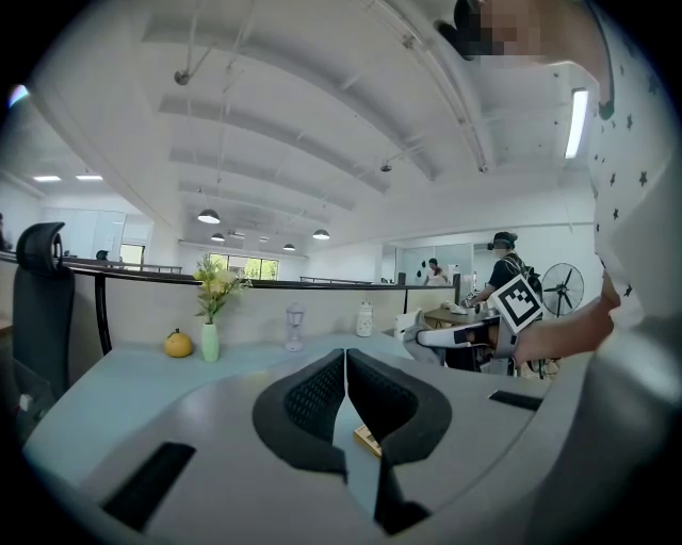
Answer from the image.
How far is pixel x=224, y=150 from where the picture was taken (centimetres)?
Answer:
That's 254.8 cm.
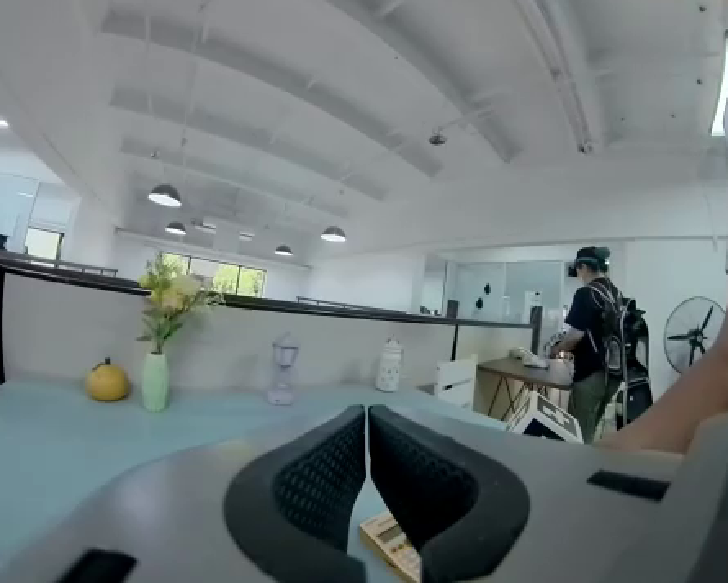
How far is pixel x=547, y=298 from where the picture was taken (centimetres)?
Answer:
That's 404.9 cm.
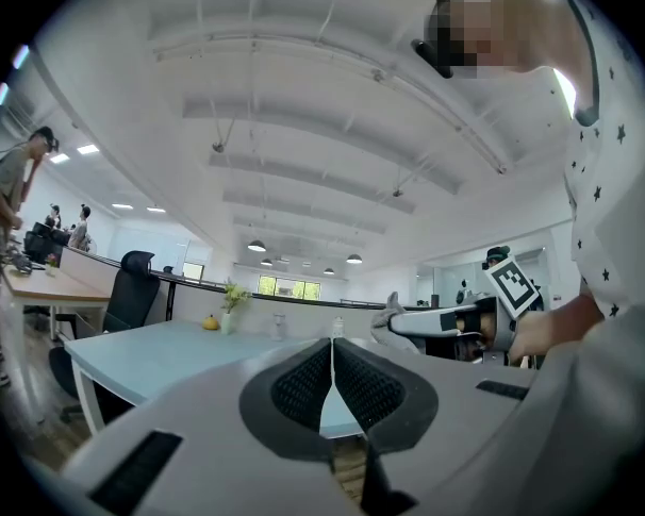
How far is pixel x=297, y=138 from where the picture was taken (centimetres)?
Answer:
That's 256.4 cm.
